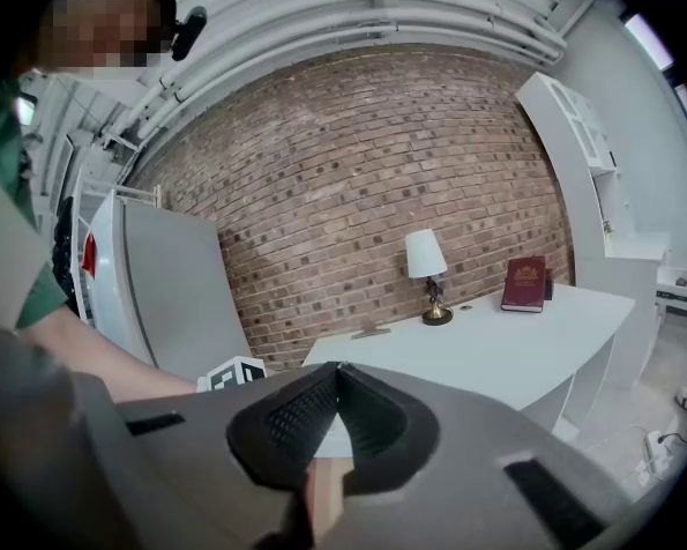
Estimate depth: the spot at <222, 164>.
32.8 in.
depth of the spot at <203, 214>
34.3 in.
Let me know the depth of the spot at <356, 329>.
33.1 in.
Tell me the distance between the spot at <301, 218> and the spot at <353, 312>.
20.6 in.
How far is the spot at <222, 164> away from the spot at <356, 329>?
49.1 in.
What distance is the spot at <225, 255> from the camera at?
34.6 in.
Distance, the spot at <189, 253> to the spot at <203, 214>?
17.7 in.
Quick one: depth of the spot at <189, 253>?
23.4 in.
